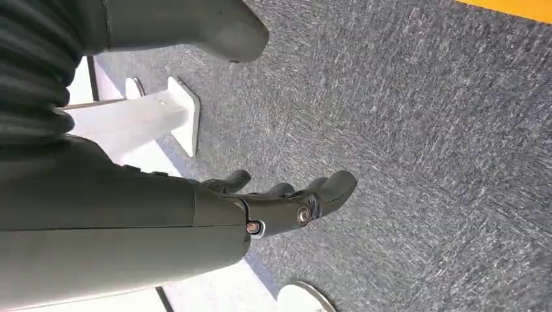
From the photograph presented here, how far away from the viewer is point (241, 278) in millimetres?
1264

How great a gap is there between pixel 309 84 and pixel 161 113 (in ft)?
2.383

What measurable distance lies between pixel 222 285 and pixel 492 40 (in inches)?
57.22

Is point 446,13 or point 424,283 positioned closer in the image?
point 446,13

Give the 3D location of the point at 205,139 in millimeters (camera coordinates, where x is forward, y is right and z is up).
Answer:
(1194, -301, 79)

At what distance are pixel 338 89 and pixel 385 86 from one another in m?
0.117

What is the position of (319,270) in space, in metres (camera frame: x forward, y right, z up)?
(0.861, 0.131, -0.345)

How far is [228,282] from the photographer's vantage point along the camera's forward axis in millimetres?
1378

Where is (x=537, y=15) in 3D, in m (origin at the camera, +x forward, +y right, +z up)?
(0.386, 0.360, 0.196)

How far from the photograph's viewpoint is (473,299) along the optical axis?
55.0 centimetres

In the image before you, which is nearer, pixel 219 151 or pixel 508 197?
pixel 508 197

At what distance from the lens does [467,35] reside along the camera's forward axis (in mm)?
447

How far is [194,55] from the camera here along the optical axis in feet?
3.637

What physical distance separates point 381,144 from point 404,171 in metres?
0.072

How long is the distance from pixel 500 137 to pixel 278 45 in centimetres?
54.5

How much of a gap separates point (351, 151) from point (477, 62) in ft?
0.977

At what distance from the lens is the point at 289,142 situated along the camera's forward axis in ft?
2.697

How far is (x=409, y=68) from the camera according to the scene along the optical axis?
0.525 m

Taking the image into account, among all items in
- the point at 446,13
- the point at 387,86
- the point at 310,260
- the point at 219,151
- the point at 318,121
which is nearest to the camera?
the point at 446,13

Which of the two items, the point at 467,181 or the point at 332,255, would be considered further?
the point at 332,255

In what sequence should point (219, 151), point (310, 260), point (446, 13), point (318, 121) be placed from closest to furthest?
point (446, 13) < point (318, 121) < point (310, 260) < point (219, 151)

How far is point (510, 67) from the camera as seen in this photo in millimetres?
419

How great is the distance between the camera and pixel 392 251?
65.4cm
